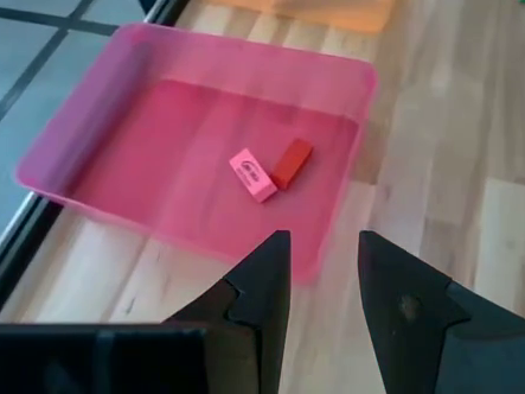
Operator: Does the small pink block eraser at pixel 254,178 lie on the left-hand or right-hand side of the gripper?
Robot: Left.
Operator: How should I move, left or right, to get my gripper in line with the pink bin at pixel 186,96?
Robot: Left.
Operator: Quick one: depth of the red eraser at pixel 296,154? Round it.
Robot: 35 cm.
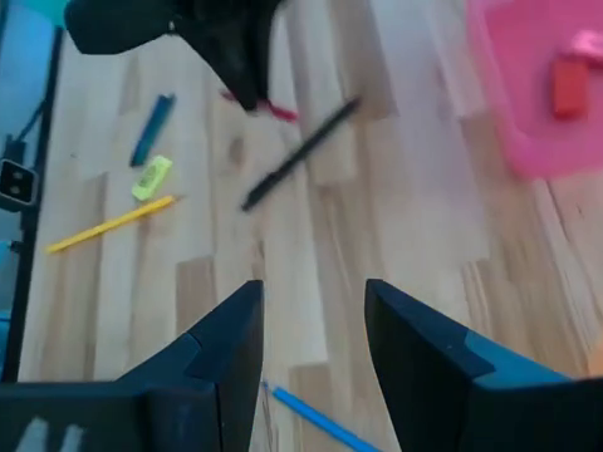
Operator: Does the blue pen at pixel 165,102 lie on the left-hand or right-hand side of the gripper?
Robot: Left.
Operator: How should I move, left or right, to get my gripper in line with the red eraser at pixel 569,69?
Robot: Right.
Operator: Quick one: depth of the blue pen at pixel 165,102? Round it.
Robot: 45 cm.
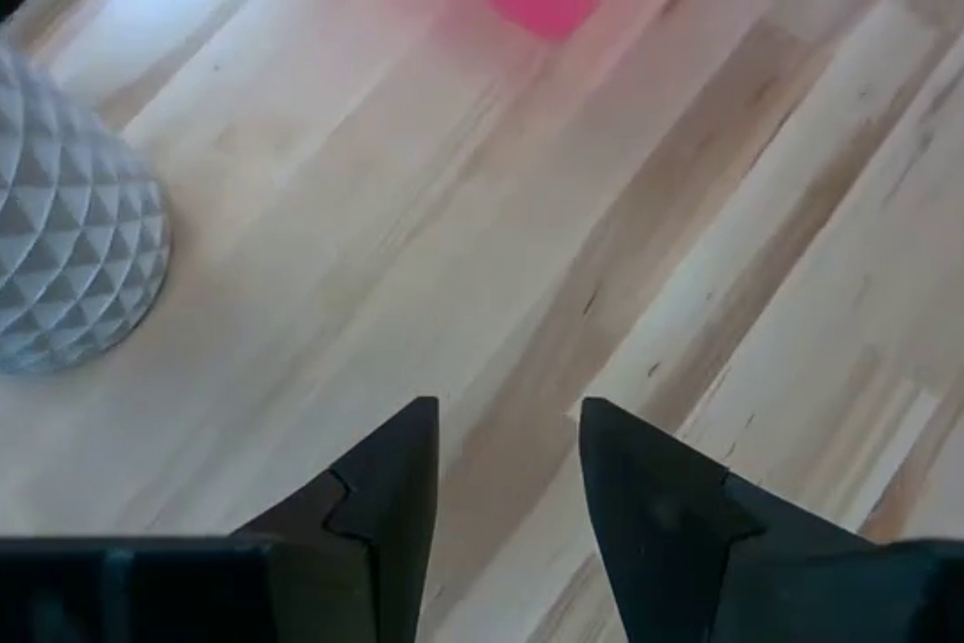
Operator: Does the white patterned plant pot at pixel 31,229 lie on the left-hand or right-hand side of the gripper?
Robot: Left.
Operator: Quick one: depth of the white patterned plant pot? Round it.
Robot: 19 cm.
